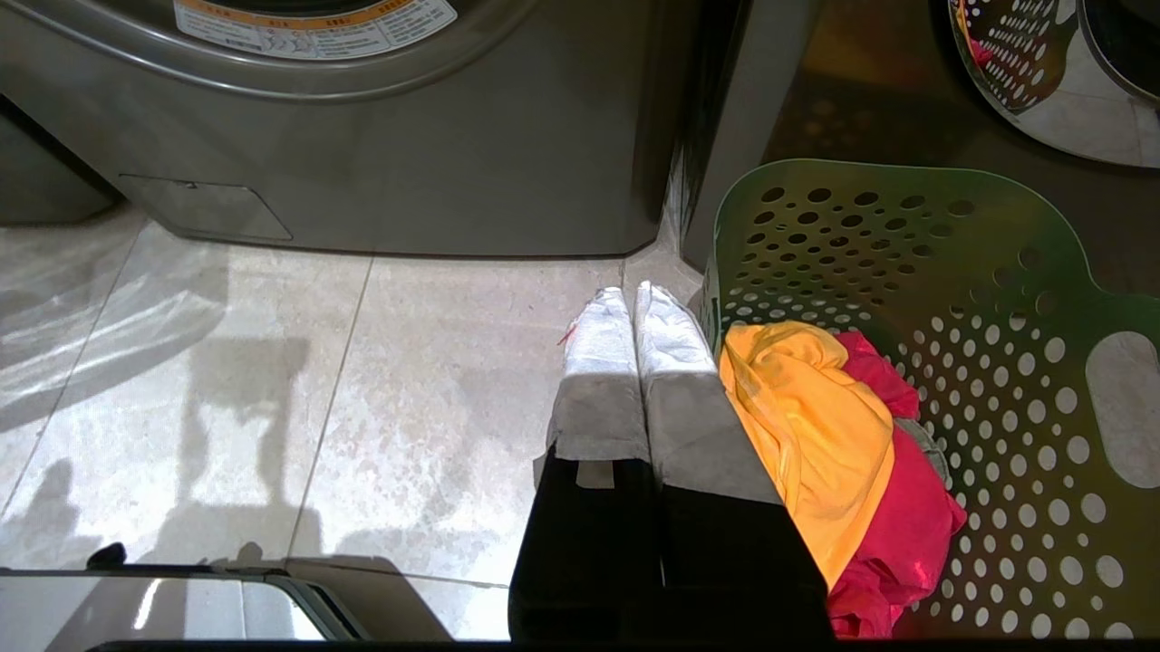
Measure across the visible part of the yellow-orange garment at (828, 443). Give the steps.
Physical size ≈ 20.5 cm
Endpoints: (766, 325), (870, 521)
Apparent size = √((870 − 766)² + (521 − 325)²) = 222 px
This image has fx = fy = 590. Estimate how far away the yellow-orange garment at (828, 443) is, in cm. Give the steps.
Depth = focal length × physical size / apparent size = 590 × 20.5 / 222 = 54.5 cm
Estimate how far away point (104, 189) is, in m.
0.79
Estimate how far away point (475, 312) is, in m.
0.76
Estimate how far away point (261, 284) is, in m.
0.78
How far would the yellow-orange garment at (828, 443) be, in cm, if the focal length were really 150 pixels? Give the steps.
Depth = focal length × physical size / apparent size = 150 × 20.5 / 222 = 13.9 cm
